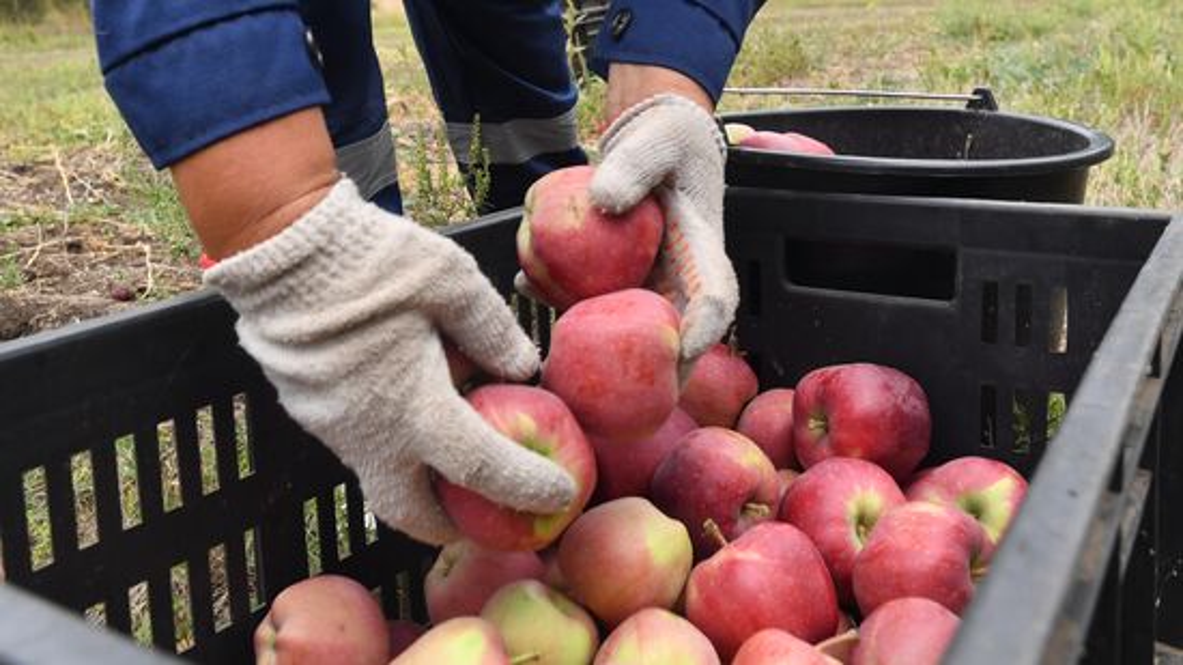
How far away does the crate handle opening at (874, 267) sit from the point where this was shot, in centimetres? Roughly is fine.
130 centimetres
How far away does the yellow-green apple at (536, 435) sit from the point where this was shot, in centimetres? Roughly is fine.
104 centimetres
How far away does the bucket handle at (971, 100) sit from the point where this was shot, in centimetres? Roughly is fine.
156 centimetres
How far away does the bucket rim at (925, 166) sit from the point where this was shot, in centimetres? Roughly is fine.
126 centimetres
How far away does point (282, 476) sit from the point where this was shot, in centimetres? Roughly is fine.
115 centimetres
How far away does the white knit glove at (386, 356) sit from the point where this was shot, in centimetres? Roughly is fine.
101 centimetres
